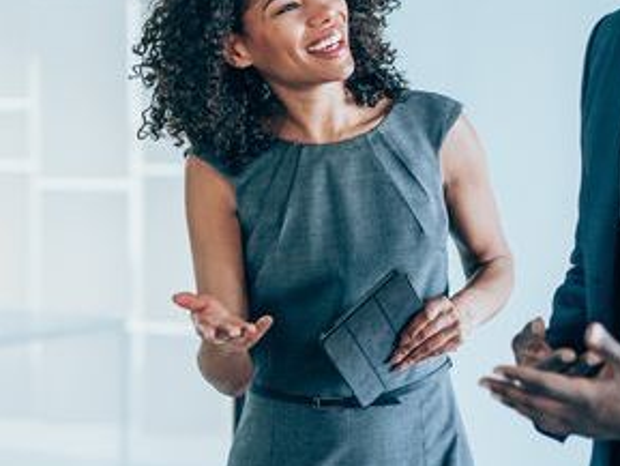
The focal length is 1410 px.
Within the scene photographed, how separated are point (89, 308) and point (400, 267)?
0.95m

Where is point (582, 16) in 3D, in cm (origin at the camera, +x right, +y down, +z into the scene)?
(70, -56, 363)

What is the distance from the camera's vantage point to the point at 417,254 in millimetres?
2146

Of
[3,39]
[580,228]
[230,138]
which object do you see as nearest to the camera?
[580,228]

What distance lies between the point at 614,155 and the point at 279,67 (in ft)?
2.05

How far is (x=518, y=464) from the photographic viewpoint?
12.1 feet

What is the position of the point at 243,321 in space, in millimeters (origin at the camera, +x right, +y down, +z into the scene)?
(-96, 126, 2035)

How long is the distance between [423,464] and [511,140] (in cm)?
165

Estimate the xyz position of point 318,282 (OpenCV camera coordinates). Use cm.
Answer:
(1, 7, 212)

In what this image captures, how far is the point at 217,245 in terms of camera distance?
2.14 m

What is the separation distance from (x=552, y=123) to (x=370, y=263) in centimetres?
165

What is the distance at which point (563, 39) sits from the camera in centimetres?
362

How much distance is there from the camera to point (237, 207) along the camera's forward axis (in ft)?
7.09

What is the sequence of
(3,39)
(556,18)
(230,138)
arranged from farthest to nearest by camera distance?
(556,18), (3,39), (230,138)

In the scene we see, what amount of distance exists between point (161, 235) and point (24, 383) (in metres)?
0.50

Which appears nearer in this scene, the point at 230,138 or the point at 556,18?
the point at 230,138

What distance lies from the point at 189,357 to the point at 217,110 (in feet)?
3.52

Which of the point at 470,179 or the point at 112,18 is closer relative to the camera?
the point at 470,179

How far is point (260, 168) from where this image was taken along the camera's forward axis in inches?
85.2

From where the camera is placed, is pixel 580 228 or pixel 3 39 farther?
pixel 3 39

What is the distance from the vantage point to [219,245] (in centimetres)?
214

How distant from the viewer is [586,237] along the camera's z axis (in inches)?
71.1

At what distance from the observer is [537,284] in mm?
3657
